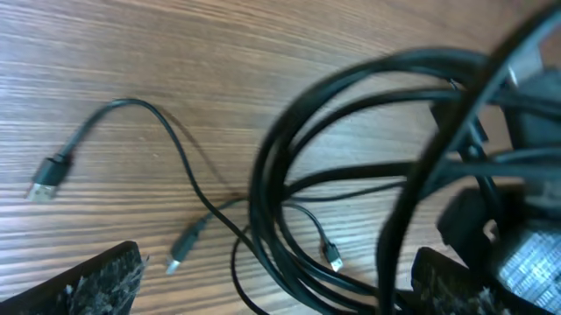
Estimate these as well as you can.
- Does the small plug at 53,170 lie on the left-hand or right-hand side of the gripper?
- Left, no doubt.
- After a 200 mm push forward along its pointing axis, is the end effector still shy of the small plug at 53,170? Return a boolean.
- false
